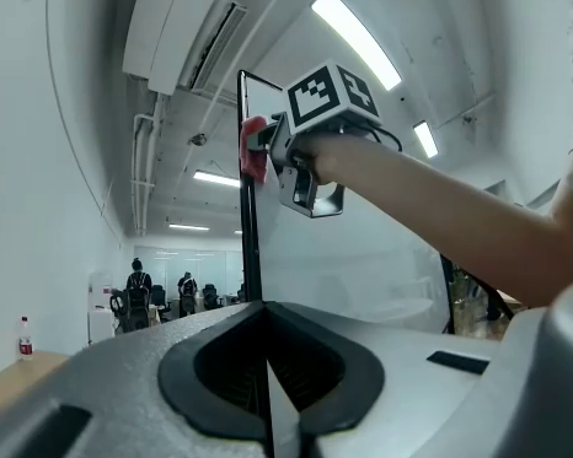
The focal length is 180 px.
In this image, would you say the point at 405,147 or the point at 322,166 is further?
the point at 405,147

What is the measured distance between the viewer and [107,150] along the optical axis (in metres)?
1.547

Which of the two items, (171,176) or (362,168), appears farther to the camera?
(171,176)

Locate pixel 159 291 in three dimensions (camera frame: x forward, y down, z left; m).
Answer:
(3.832, 1.601, 3.036)

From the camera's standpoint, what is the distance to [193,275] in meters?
4.034

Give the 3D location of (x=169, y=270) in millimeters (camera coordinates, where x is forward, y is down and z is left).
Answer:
(3832, 1037, 2718)

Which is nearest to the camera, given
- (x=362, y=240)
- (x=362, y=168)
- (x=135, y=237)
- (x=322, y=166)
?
(x=362, y=168)

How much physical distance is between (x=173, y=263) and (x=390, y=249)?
179.53 inches

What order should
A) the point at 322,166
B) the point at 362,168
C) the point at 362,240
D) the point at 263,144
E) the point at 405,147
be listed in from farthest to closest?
the point at 405,147, the point at 362,240, the point at 263,144, the point at 322,166, the point at 362,168

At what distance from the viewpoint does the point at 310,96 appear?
16.3 centimetres

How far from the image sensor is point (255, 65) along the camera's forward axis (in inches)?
64.10

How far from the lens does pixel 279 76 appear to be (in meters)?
1.822

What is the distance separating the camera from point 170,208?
13.820ft

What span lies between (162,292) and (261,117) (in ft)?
16.298

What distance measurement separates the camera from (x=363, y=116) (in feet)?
0.516

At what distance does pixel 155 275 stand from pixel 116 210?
5.973 feet

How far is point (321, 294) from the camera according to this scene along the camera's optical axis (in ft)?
1.164

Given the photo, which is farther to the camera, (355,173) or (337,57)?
(337,57)

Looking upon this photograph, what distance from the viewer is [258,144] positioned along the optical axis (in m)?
0.251

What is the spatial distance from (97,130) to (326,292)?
2311 mm

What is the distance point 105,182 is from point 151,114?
1212mm

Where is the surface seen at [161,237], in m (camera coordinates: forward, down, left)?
(3.944, 0.261, 3.020)

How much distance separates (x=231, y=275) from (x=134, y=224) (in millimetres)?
2657
